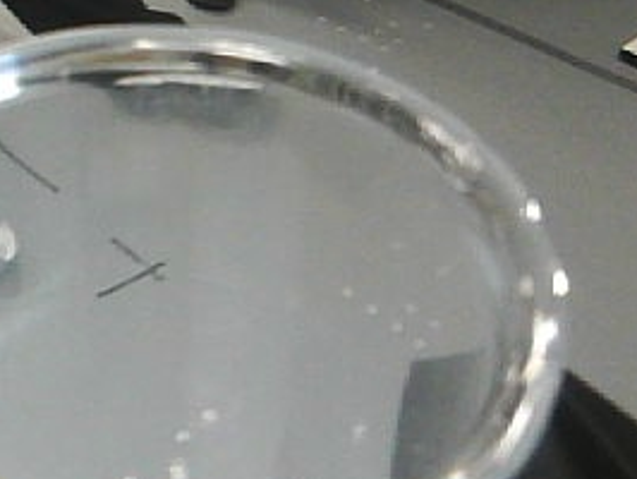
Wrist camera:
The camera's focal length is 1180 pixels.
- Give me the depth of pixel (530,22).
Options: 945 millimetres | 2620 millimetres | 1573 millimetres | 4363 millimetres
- 2620 millimetres
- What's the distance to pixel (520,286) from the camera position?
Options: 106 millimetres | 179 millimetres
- 106 millimetres
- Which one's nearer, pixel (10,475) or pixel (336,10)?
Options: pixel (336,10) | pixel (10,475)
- pixel (10,475)
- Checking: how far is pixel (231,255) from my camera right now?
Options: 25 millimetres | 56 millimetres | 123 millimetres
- 123 millimetres
